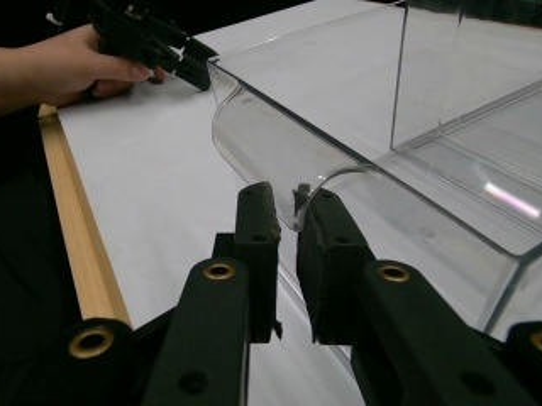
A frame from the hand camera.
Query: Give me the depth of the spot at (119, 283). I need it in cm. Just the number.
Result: 21.0
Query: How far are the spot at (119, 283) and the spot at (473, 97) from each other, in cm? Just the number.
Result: 25.9
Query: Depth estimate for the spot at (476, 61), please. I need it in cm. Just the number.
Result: 23.5
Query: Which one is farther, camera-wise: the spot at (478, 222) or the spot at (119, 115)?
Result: spot at (119, 115)
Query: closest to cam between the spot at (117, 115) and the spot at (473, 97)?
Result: spot at (473, 97)
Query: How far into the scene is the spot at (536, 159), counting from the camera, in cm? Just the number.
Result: 24.3
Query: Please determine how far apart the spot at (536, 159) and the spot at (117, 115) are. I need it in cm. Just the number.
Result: 36.5
